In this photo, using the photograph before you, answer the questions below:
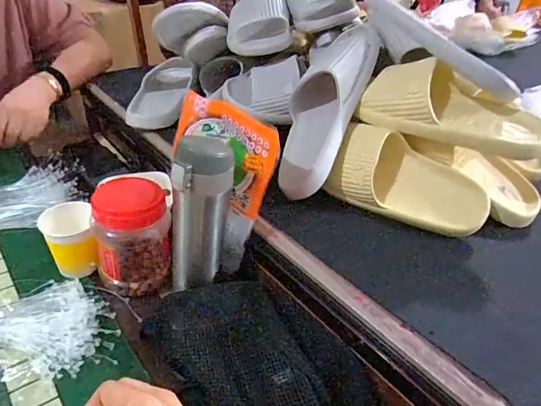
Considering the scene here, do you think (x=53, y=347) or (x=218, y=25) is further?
(x=218, y=25)

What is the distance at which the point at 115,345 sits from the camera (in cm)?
47.6

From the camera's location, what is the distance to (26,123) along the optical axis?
2.348 feet

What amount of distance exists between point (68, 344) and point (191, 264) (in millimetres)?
158

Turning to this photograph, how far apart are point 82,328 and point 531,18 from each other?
1543mm

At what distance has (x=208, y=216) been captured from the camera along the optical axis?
0.477m

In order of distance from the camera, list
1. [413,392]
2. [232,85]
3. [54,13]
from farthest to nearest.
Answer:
[54,13] → [232,85] → [413,392]

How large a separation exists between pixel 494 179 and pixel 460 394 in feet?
1.067

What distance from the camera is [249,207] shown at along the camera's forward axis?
20.07 inches

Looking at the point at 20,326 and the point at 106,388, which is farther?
the point at 20,326

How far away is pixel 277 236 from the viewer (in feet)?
1.648

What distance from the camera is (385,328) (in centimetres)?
40.2

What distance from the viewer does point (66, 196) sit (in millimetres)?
651

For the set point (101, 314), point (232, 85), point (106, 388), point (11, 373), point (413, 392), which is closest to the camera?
point (106, 388)

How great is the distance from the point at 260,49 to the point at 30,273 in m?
0.474

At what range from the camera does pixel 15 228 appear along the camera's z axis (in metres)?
0.615

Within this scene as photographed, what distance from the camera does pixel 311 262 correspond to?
0.470 metres

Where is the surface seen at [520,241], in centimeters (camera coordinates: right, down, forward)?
(33.6, 5.1, 55.2)

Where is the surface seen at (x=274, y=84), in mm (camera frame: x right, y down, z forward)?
(6, -182, 633)

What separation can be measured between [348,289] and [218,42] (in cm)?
50.6

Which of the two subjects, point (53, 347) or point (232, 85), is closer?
point (53, 347)

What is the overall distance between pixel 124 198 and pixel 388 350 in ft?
1.116

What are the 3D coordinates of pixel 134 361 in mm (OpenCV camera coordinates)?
(-154, 180, 468)
